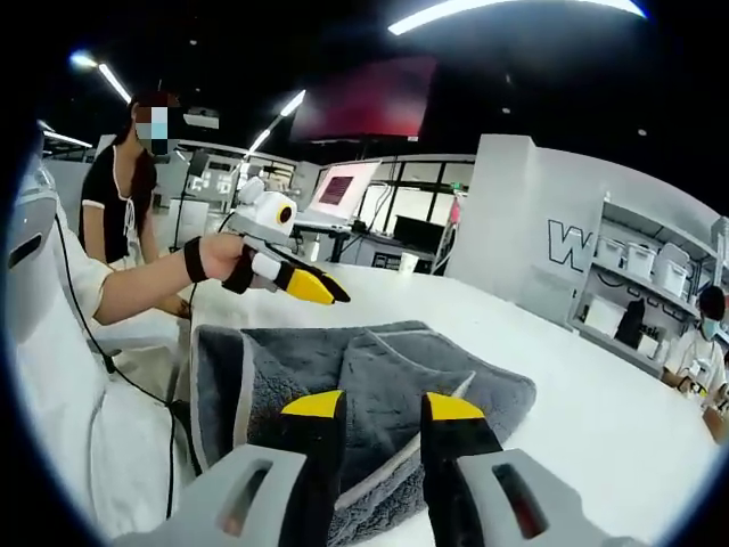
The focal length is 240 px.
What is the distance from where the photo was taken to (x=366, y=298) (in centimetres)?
53.1

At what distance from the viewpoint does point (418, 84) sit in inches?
20.86

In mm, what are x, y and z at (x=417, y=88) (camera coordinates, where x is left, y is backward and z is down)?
(-120, -534, -587)

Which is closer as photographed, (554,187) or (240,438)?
(240,438)

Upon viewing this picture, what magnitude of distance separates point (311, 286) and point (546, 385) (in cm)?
39.6

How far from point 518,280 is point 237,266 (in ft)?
8.59

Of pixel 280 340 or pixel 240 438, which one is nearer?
pixel 240 438

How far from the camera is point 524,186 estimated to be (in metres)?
2.18

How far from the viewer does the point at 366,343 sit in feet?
0.89

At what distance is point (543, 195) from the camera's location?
2173 millimetres

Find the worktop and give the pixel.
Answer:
(592, 400)

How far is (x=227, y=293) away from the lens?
13.68 inches

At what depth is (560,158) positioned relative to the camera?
193.5cm

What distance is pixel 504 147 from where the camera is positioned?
2.31 metres

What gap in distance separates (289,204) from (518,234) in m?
2.64

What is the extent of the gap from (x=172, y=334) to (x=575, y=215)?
10.302ft

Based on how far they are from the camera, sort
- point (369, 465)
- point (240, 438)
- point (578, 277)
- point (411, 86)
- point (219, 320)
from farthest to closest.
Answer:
point (578, 277) > point (411, 86) > point (219, 320) > point (369, 465) > point (240, 438)

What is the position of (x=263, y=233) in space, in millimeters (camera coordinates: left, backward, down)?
(140, -271, -64)
